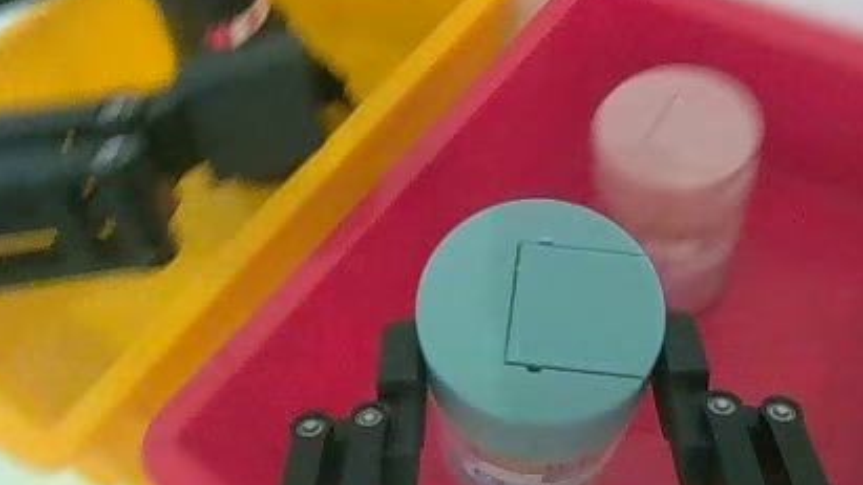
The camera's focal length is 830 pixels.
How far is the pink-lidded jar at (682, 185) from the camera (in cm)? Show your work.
Actual size ≈ 4.9 cm
Opposite edges: (594, 160), (746, 203)
Apparent size = √((746 - 594)² + (203 - 160)²) = 158 px
Distance from the camera = focal length × actual size / apparent size = 830 × 4.9 / 158 = 25.7 cm
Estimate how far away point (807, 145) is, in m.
0.32
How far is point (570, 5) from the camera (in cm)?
31.3
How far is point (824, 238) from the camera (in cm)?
31.6
